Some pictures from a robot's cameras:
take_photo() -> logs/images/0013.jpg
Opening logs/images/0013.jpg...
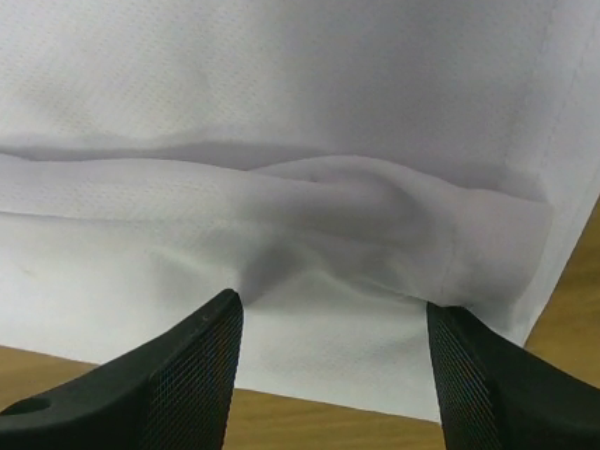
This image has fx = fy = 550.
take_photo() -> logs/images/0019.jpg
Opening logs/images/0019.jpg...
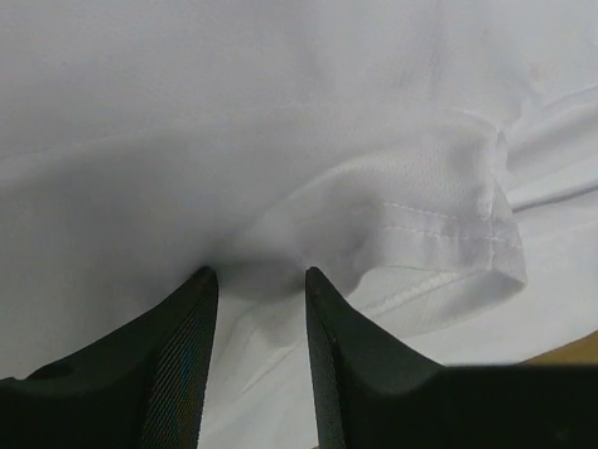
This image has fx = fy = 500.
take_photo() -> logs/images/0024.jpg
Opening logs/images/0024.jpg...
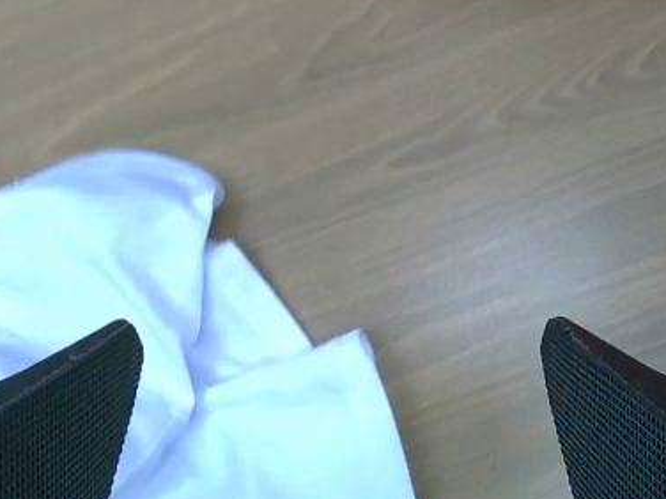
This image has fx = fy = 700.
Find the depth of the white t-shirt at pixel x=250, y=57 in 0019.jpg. It's about 4.8 inches away.
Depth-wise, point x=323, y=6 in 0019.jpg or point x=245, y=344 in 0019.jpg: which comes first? It looks like point x=323, y=6 in 0019.jpg is nearer.
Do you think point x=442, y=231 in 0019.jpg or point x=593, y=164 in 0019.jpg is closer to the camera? Point x=442, y=231 in 0019.jpg, it seems.
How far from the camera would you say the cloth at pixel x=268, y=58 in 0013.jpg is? 4.3 inches or so.
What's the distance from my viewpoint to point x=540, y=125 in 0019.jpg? I'd say 6.8 inches.
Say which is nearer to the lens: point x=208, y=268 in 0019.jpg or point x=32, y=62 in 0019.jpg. The nearer one is point x=32, y=62 in 0019.jpg.
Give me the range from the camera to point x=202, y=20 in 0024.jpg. Point x=202, y=20 in 0024.jpg sits about 14.2 inches away.
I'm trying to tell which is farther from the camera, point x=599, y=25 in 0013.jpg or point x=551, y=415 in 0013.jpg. point x=599, y=25 in 0013.jpg
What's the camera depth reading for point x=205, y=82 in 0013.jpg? The camera is 4.6 inches from point x=205, y=82 in 0013.jpg.
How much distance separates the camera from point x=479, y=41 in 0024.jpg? 13.3 inches.
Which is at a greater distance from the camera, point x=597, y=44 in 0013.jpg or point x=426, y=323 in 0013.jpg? The more distant is point x=426, y=323 in 0013.jpg.
